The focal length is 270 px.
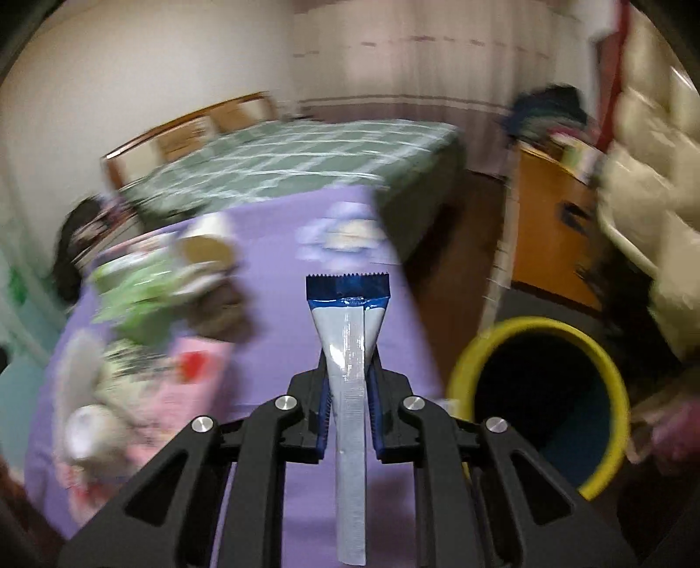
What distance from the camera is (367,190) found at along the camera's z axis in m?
0.425

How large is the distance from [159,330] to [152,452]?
5.74 inches

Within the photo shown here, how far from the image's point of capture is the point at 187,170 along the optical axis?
1.660m

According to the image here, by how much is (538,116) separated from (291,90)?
2.869 m

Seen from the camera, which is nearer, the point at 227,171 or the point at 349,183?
the point at 349,183

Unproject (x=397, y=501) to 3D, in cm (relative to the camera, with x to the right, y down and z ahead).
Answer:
(3.3, 14.1, 13.1)

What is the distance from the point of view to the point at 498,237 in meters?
1.644

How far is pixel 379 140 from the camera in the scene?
1433mm

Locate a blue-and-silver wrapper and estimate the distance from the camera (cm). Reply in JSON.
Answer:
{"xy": [348, 350], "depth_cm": 10.5}

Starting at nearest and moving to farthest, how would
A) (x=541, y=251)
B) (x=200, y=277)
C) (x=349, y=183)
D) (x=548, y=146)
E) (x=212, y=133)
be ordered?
(x=200, y=277)
(x=541, y=251)
(x=349, y=183)
(x=548, y=146)
(x=212, y=133)

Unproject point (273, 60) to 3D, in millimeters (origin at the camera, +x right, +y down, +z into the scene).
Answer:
(-899, -2730, 2325)

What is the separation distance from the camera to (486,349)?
0.266 meters

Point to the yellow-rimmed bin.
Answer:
(543, 398)

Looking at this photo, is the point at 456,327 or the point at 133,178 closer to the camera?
the point at 456,327

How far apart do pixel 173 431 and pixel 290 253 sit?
260mm

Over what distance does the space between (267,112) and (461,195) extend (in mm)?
2324

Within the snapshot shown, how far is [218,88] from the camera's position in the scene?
1996 millimetres

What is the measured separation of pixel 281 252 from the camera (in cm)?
35.6

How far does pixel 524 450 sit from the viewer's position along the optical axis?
51 mm
